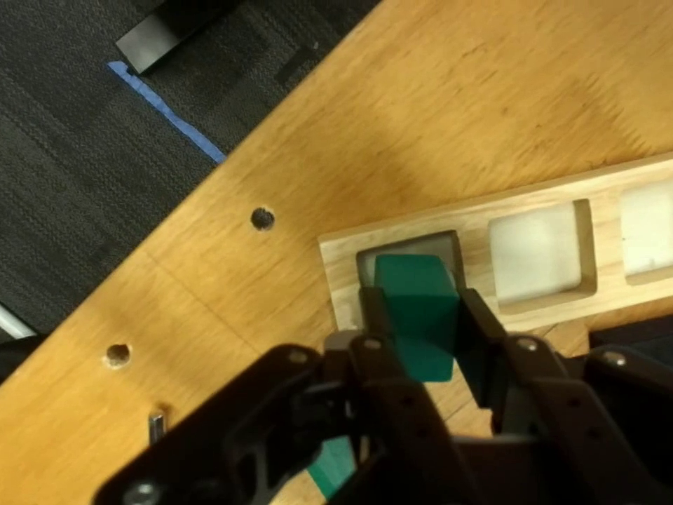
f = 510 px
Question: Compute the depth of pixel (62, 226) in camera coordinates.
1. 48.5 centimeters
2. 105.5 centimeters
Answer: 2.

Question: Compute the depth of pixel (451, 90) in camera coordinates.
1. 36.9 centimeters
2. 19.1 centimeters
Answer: 2.

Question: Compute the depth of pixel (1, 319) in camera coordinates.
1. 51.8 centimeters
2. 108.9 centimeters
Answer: 2.

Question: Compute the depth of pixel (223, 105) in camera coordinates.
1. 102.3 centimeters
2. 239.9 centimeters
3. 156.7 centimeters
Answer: 1.

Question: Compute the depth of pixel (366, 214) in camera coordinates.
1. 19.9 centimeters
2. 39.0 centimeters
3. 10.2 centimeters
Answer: 1.

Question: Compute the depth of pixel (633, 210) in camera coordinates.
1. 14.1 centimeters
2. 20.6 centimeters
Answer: 2.

